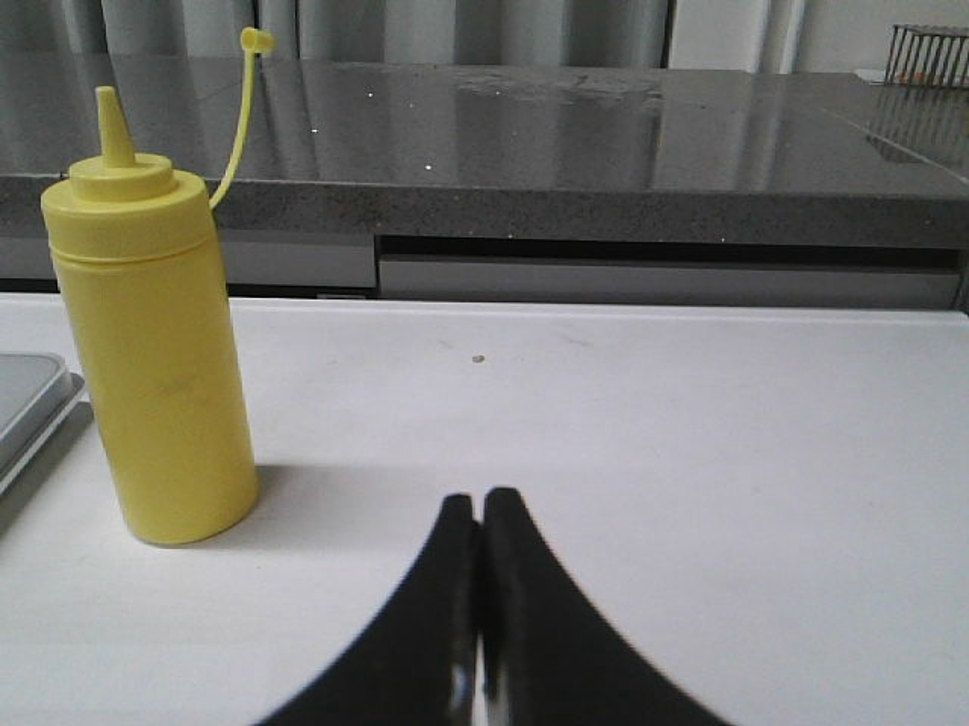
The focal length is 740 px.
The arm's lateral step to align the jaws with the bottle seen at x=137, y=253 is 134 mm left.
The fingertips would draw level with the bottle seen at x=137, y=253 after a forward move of 180 mm.
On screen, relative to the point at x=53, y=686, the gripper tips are higher.
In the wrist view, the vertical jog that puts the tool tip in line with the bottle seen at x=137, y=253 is 4 mm up.
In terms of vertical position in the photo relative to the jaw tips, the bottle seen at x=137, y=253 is further up.
